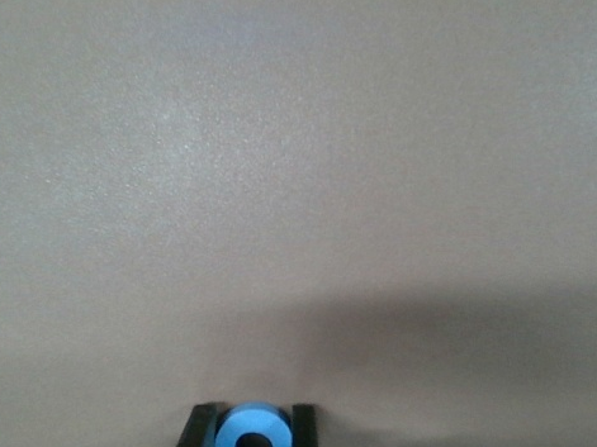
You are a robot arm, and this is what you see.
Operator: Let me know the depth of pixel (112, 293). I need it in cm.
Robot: 16.3 centimeters.
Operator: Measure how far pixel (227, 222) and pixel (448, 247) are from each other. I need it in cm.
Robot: 7.1 centimeters.
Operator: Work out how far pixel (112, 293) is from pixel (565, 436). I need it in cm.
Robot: 15.4 centimeters.
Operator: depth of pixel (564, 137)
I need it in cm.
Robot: 15.5 centimeters.
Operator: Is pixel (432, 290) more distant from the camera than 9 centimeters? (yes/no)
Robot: Yes.
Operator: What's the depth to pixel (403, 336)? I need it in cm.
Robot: 15.5 centimeters.
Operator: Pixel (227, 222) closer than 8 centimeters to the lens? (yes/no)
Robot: No.
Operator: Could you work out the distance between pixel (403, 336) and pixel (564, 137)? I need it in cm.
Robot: 7.9 centimeters.
